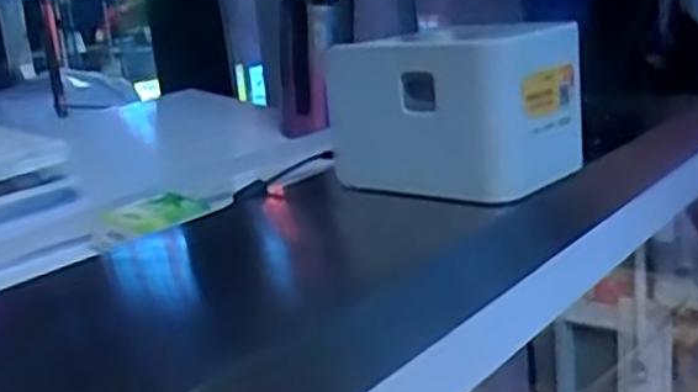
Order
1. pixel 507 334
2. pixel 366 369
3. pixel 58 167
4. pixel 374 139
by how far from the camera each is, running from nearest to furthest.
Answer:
pixel 366 369 < pixel 507 334 < pixel 374 139 < pixel 58 167

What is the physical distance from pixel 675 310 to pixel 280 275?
1.32 metres

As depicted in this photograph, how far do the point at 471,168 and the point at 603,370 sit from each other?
1149 millimetres

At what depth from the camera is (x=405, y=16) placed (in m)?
1.78

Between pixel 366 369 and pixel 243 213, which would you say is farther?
pixel 243 213

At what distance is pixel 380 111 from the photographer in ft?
1.88

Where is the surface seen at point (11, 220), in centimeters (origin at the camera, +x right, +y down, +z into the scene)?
(-26.6, 1.9, 68.3)

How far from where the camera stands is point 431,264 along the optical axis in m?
0.45

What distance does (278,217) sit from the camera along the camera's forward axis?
0.62m

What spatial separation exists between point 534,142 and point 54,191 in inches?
15.82

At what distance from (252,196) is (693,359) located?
1342 millimetres

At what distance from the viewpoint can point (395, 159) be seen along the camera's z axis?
0.56 metres

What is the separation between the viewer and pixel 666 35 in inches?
69.80

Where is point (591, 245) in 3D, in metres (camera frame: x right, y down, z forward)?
(0.160, 0.033, 0.568)

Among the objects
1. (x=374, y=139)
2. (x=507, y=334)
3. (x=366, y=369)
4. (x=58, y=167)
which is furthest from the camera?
(x=58, y=167)

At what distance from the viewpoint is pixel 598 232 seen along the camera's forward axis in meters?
0.58

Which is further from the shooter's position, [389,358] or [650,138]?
[650,138]

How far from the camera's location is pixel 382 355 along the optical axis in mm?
400

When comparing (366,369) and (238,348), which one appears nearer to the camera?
(366,369)

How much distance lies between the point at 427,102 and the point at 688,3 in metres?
1.37

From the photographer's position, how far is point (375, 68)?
568 mm

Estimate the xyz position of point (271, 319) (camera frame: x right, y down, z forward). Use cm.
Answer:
(-5.7, 9.2, 64.4)

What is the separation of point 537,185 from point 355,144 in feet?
0.41
